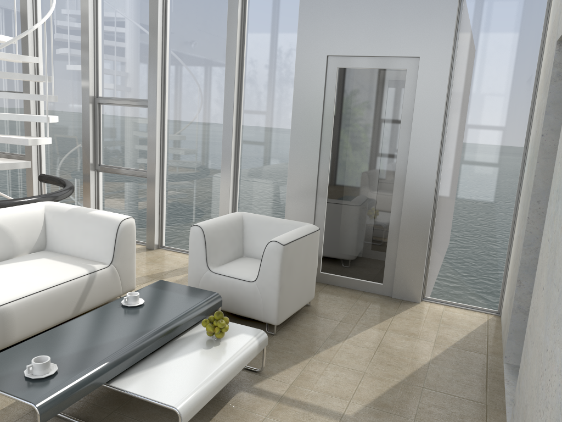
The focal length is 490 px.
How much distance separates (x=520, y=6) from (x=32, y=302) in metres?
4.10

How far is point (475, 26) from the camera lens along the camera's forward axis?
154 inches

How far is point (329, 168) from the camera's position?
4.49 metres

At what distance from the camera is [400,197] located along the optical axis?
4269mm

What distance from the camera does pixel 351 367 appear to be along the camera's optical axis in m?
3.12

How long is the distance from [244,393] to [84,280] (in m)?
1.46

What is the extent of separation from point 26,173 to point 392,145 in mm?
4473

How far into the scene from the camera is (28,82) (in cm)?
576

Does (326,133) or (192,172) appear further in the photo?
(192,172)

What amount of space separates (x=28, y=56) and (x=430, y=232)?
14.8 feet

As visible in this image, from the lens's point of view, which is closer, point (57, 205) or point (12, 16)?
point (57, 205)

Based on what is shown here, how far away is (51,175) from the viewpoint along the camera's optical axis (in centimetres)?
565

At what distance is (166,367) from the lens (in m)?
2.45

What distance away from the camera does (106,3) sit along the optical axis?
5.29 m

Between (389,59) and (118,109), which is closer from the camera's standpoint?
(389,59)

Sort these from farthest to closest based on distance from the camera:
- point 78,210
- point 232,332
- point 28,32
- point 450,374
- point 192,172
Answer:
point 192,172, point 28,32, point 78,210, point 450,374, point 232,332

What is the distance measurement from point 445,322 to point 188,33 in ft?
12.1

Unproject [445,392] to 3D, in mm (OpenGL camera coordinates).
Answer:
(987, -1082, -2912)

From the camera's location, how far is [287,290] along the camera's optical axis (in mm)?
3517

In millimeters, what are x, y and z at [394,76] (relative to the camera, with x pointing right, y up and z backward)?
(970, 1143, -4147)

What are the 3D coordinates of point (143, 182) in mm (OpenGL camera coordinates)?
(-1543, 317, -5461)

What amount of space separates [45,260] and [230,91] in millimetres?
2281

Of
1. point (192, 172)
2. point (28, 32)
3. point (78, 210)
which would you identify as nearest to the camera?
point (78, 210)
